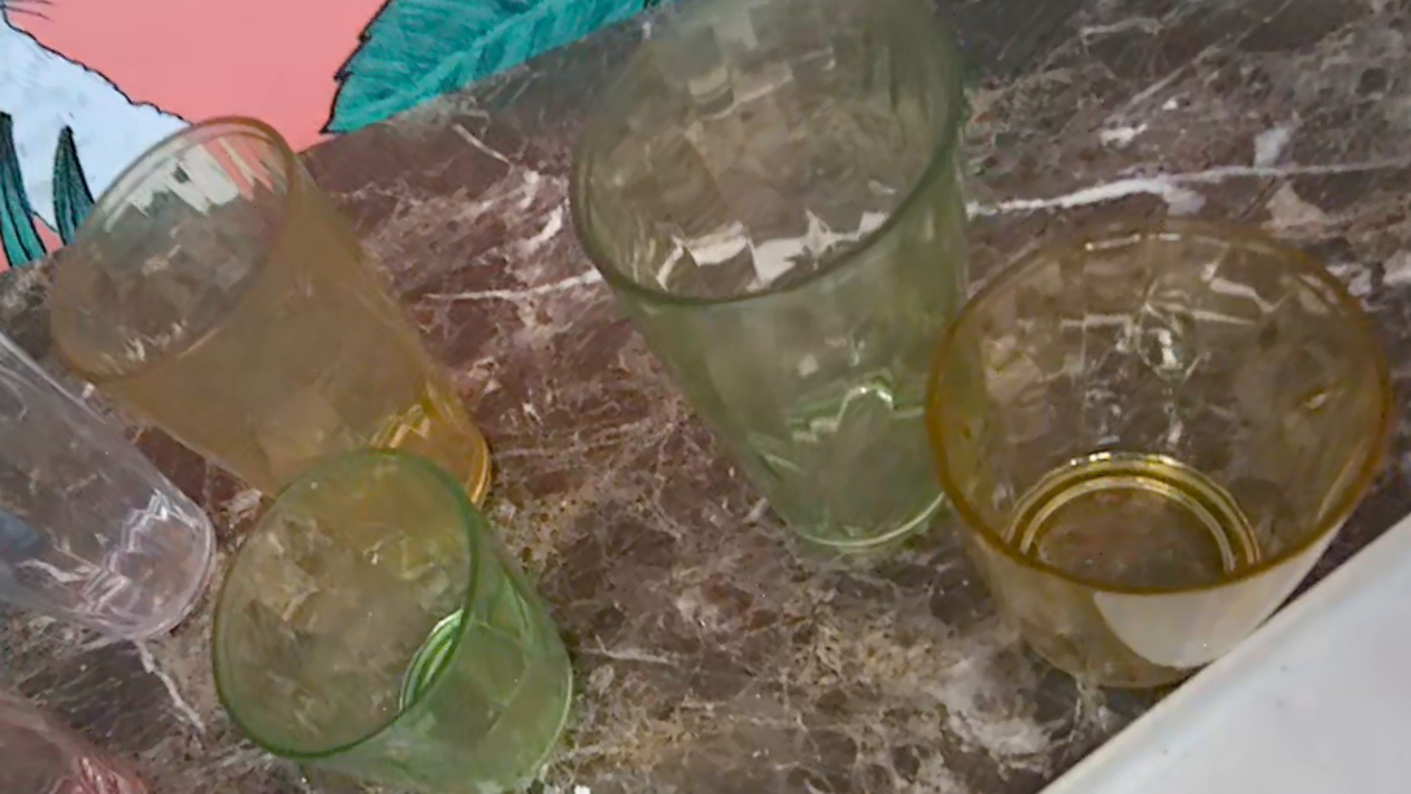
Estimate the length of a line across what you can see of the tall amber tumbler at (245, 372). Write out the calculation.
Real size ≈ 7.6 cm
Opposite edges: (166, 433), (383, 270)
Size in pixels = √((383 − 166)² + (433 − 270)²) = 271 px
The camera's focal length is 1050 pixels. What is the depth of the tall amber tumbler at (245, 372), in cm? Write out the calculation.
Distance = focal length × real size / size in pixels = 1050 × 7.6 / 271 = 29.4 cm
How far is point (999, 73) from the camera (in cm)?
37.1
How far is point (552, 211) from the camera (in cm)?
43.3
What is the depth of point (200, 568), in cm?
42.6
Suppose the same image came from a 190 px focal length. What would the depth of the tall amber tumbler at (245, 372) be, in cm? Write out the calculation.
Distance = focal length × real size / size in pixels = 190 × 7.6 / 271 = 5.3 cm
